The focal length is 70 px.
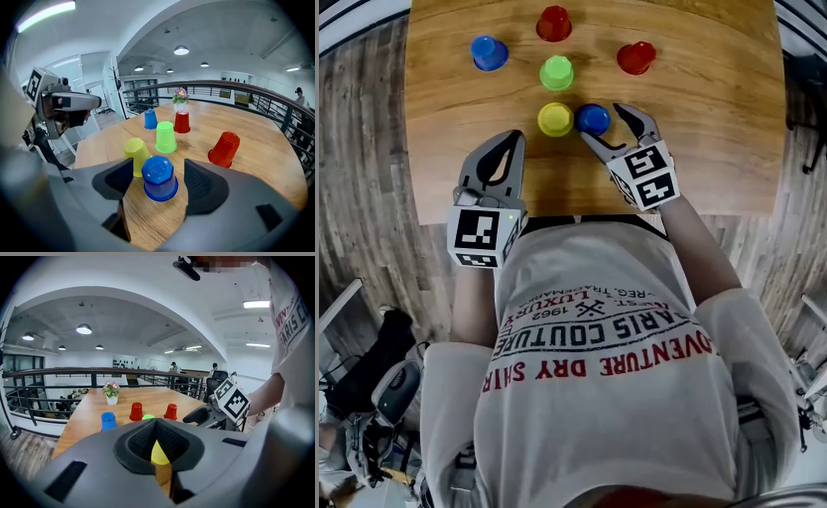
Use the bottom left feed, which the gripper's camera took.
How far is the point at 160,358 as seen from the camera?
5425 millimetres

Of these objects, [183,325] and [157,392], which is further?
[183,325]

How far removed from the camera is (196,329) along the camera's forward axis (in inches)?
55.60

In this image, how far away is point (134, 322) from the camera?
2806 millimetres

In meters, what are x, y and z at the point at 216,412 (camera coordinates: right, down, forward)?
(0.157, 0.078, 0.156)

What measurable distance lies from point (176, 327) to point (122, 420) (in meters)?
4.080

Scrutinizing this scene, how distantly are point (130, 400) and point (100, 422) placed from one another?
286 mm

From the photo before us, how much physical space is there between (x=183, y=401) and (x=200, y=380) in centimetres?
179.8

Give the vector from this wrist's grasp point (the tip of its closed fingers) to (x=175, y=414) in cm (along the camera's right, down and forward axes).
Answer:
(9.3, 11.1, 25.5)

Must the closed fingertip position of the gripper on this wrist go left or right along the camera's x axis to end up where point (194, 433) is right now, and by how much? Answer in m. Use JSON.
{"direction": "right", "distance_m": 0.025}

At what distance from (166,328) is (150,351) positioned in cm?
225.4

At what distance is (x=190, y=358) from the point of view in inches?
198.23

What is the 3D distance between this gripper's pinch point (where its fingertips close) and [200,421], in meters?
0.204

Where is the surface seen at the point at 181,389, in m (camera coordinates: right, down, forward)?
(1.022, 0.277, 2.923)

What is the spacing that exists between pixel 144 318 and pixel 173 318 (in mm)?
2158

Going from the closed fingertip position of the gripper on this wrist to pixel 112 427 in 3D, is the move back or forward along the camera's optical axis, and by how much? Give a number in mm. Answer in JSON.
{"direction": "forward", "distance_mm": 107}

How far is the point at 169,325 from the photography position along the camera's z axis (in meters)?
2.488

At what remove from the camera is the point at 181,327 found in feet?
9.540

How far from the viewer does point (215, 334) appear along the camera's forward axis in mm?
2160

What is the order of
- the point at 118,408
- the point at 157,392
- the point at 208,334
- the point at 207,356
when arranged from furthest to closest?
the point at 207,356 > the point at 208,334 > the point at 157,392 > the point at 118,408

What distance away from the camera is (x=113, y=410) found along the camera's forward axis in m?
0.380

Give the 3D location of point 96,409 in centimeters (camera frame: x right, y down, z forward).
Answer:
(-34.1, 15.1, 34.5)

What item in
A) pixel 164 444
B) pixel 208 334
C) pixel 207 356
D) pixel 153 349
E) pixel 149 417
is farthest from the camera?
pixel 153 349

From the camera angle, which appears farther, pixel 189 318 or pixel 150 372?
pixel 189 318

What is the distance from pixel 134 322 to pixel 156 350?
267.1 centimetres

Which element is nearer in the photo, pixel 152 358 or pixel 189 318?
pixel 189 318

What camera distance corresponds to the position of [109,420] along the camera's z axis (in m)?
0.211
